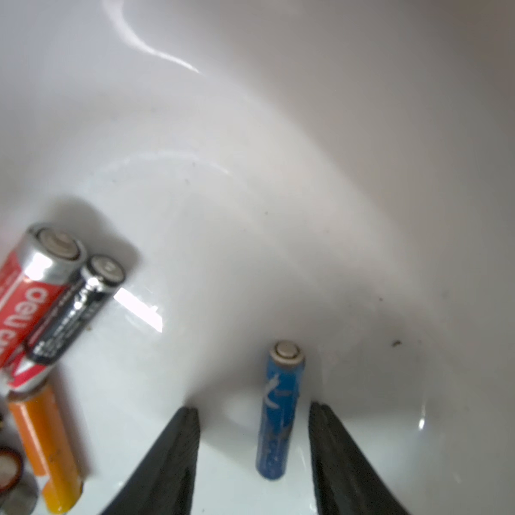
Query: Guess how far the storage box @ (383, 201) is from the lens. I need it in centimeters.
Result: 7.9
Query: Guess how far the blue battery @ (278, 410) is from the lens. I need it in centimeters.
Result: 8.5
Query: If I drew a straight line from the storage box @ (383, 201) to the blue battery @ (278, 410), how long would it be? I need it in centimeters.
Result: 6.3
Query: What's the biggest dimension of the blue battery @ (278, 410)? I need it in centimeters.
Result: 4.4
